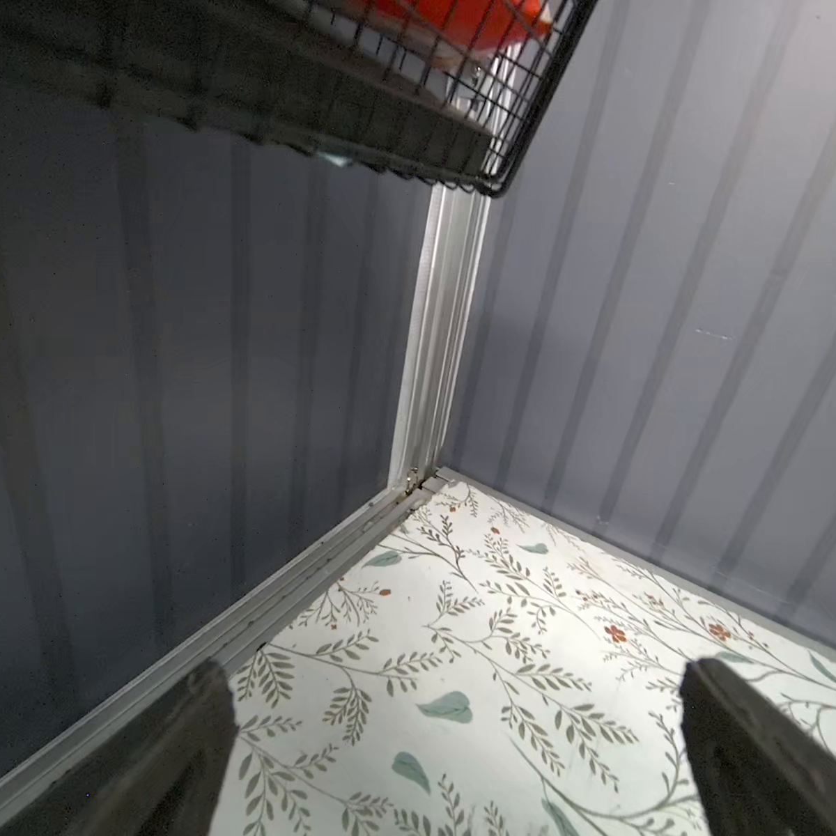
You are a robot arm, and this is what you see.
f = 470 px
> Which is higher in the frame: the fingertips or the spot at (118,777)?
The fingertips
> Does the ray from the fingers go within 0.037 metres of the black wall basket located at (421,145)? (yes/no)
No
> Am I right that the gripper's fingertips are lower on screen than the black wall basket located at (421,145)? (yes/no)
Yes
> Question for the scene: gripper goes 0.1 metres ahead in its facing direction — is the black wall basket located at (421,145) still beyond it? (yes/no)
No
